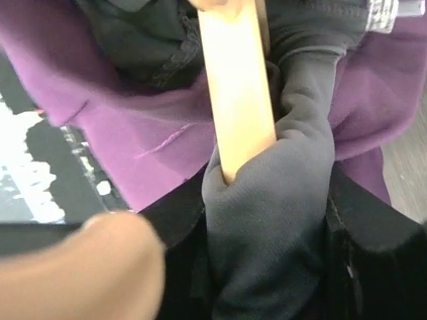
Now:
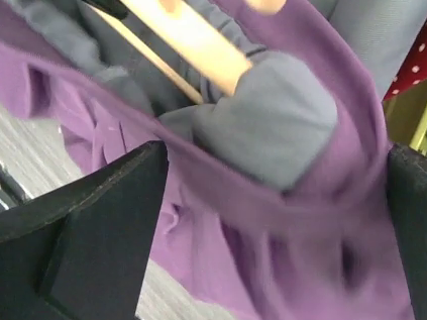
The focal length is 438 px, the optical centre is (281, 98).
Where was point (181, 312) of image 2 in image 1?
hidden
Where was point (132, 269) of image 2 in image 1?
on the gripper
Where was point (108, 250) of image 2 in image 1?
on the gripper
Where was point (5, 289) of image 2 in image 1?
on the gripper
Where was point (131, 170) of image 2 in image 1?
on the gripper
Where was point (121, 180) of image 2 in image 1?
on the gripper
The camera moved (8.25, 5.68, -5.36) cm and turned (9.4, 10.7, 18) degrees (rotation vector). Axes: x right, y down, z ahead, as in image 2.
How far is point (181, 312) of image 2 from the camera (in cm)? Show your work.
Match in image 1: hidden, so can't triangulate
Depth ≈ 48.5 cm
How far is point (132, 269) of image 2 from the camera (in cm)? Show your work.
Match in image 1: it moves with the camera, so can't triangulate
Depth ≈ 11.8 cm
